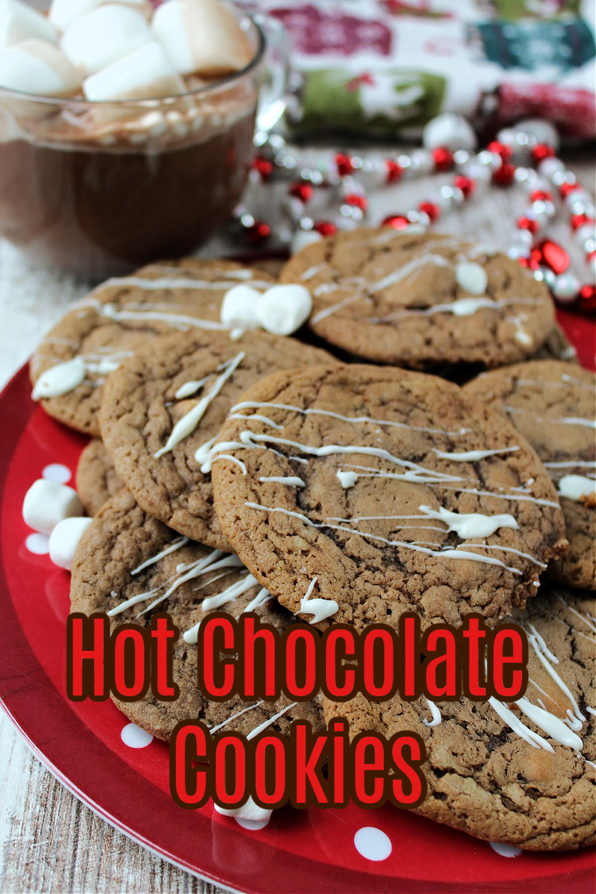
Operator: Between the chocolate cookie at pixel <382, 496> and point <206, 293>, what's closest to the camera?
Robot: The chocolate cookie at pixel <382, 496> is in front.
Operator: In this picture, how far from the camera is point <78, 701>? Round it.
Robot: 24 cm, roughly.
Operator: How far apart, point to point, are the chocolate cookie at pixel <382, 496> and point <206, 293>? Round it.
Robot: Straight line: 9 cm.
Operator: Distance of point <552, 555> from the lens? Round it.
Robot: 25 cm from the camera.
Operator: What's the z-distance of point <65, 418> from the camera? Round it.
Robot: Maybe 29 cm.
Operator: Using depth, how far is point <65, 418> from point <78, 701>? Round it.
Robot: I'd say 7 cm.
